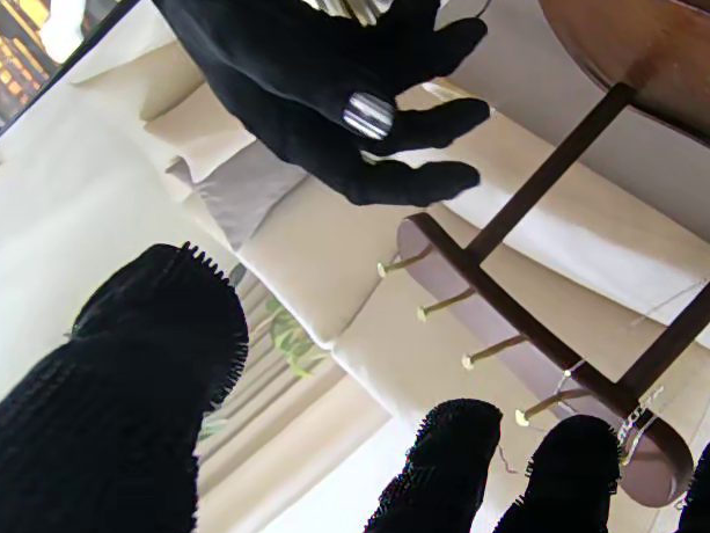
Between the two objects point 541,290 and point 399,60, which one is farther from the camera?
point 541,290

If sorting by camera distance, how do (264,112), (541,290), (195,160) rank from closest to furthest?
(264,112), (541,290), (195,160)

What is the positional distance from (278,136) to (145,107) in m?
0.56

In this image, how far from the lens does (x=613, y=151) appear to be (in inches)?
19.94

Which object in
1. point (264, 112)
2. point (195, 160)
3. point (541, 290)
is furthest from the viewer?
point (195, 160)

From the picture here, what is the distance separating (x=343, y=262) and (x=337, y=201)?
0.07 metres

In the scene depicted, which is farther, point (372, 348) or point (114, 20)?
point (114, 20)

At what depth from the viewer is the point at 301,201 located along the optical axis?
659 mm

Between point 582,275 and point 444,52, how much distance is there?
0.30 meters

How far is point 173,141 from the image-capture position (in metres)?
0.77

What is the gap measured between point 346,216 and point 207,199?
160mm

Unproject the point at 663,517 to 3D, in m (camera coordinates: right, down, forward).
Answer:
(0.221, 0.181, 0.420)

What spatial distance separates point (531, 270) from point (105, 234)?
52.2 centimetres

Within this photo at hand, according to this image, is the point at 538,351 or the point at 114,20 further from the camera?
the point at 114,20

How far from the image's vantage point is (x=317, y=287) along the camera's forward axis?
60.2cm

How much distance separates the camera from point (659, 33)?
29.7 cm

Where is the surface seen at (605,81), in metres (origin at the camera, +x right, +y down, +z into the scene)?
(0.163, -0.121, 0.394)

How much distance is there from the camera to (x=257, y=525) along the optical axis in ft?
1.84

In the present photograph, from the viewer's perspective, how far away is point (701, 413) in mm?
433

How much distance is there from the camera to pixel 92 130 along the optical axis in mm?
803

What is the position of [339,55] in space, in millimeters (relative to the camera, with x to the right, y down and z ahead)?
(-4, -76, 236)

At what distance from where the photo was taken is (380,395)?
0.55 m

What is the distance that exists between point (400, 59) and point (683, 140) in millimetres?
203
